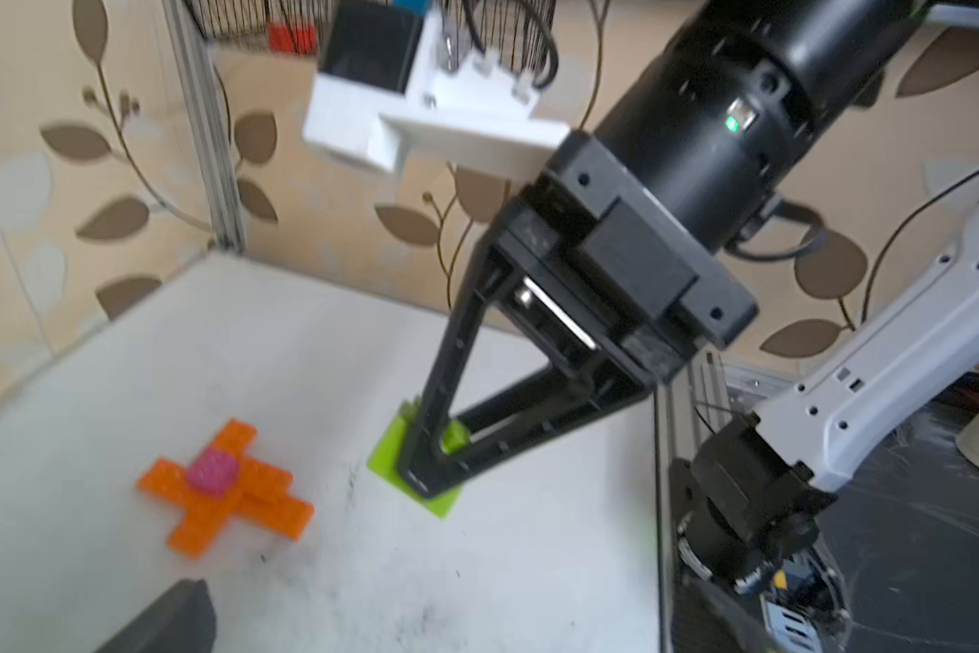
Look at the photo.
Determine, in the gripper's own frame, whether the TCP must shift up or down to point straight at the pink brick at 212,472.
Down.
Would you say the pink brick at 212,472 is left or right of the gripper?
Left!
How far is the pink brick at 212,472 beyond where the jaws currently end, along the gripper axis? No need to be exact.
Roughly 11 in.
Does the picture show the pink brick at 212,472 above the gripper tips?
Yes.
